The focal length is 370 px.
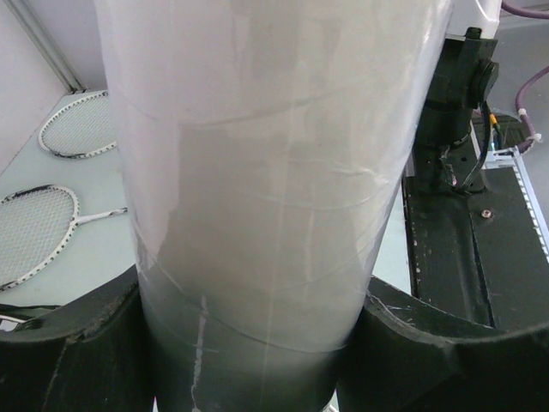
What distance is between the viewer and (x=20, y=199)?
0.599 meters

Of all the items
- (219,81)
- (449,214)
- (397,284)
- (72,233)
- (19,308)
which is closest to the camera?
(219,81)

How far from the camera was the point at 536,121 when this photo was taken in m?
0.486

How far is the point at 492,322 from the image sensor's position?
0.339 metres

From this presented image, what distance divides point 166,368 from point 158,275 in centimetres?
3.0

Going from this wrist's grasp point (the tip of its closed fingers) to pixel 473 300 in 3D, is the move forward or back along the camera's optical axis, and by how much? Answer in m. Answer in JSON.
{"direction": "forward", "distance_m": 0.208}

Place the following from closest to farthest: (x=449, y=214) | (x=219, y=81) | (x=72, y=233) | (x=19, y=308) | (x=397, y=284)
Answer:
(x=219, y=81), (x=397, y=284), (x=449, y=214), (x=19, y=308), (x=72, y=233)

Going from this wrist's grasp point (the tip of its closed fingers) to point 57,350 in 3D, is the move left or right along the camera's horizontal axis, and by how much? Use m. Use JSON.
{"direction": "left", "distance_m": 0.021}

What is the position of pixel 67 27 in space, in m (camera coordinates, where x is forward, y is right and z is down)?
(0.758, -0.443, -0.382)

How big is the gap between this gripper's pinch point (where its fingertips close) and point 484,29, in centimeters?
34.3

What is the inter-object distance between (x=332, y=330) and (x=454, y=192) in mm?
403

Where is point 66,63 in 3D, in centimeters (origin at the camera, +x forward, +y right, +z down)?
(82.5, -48.4, -33.1)

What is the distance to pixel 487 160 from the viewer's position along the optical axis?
456 millimetres

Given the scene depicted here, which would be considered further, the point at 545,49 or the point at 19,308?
the point at 545,49

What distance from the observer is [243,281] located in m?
0.068

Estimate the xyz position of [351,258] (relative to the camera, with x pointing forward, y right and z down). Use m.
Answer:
(0.073, 0.015, 0.010)

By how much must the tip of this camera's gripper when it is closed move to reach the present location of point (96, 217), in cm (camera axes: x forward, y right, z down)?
(38.2, -25.4, -0.1)

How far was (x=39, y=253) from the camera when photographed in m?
0.508

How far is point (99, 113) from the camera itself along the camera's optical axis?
0.722m

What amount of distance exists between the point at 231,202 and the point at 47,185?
0.660 metres

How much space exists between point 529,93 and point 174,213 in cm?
60.6

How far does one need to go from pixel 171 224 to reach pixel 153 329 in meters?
0.035

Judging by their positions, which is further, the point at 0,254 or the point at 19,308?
the point at 0,254

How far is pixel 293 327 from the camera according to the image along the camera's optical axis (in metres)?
0.075

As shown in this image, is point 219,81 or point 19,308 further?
point 19,308

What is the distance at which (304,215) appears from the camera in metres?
0.063

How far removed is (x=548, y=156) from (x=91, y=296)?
0.519 meters
